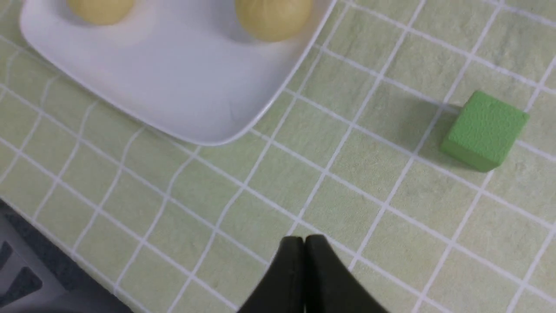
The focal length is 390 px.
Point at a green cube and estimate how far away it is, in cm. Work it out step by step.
Location: (484, 130)
Edges: (465, 163), (502, 101)
Size in pixels = √((502 − 465)² + (163 − 101)²) = 72 px
Physical size ≈ 4.4 cm
Distance from the camera = focal length × physical size / size in pixels = 390 × 4.4 / 72 = 23.8 cm
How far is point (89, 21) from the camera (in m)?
0.326
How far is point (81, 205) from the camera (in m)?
0.325
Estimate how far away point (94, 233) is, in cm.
31.9
